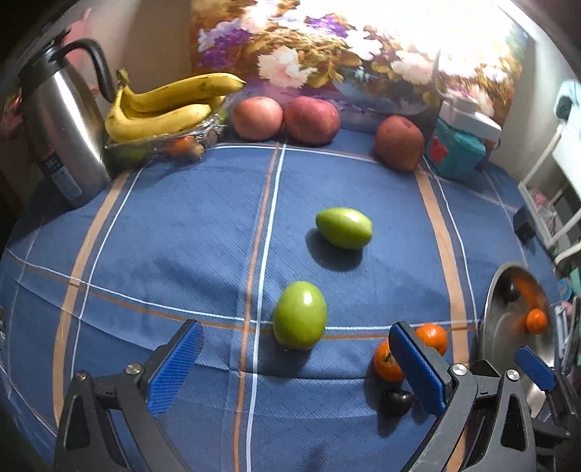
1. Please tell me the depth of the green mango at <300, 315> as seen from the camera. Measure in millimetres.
Approximately 143 millimetres
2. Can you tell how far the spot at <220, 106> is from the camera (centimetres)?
Approximately 23.5 centimetres
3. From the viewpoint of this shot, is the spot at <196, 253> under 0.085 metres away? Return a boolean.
False
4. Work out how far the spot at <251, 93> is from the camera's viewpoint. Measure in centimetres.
Approximately 27.3 centimetres
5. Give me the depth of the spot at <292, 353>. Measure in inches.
Approximately 6.3 inches
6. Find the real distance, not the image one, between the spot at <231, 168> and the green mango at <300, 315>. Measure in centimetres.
Approximately 19.7 centimetres
